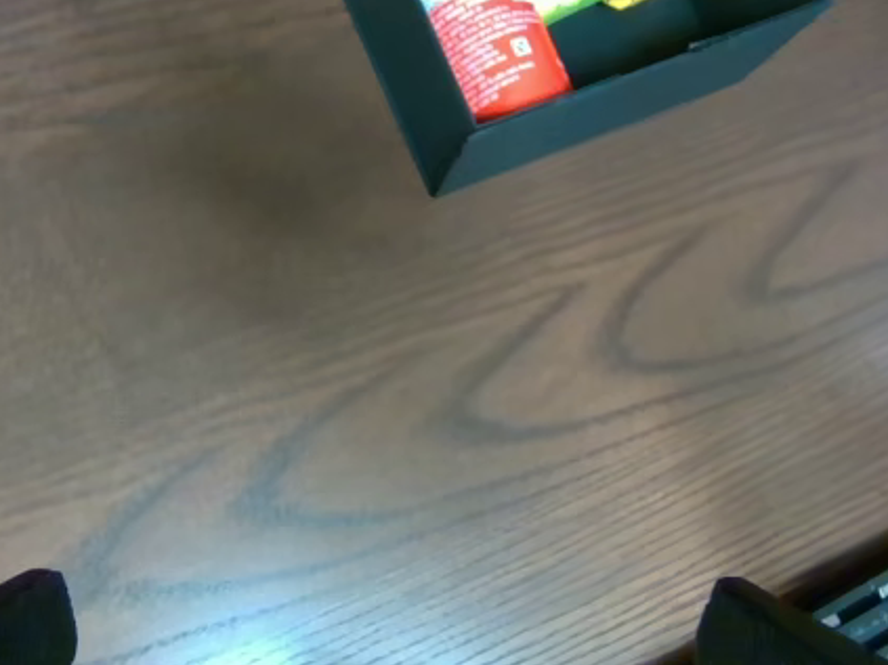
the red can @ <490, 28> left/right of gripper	Right
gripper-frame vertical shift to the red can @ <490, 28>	Up by 7.5 cm
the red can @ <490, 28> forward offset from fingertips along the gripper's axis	27.7 cm
